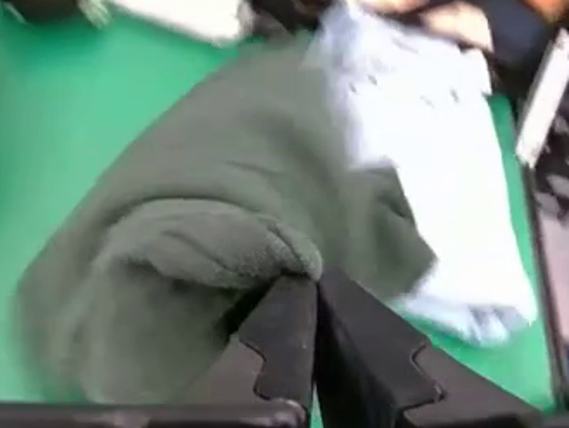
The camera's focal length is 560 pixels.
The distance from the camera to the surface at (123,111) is 55.3 centimeters.
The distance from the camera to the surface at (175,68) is 60.6 centimeters.
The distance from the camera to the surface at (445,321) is 52.0 centimeters.
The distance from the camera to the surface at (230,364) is 6.7 centimeters.
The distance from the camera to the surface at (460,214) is 57.0 centimeters.
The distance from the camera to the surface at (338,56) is 62.8 centimeters.
